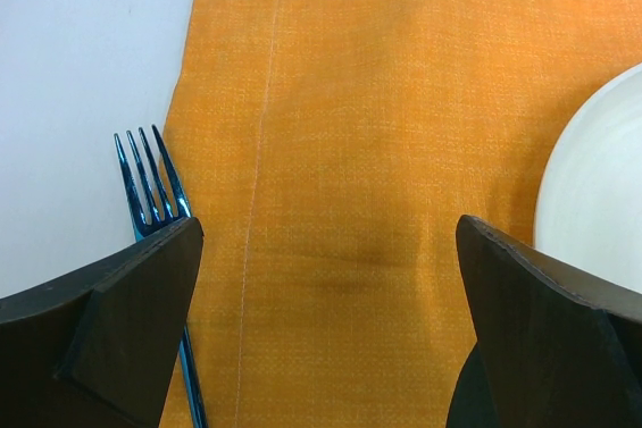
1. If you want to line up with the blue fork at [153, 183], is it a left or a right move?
left
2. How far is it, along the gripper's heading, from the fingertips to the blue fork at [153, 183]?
3.8 centimeters
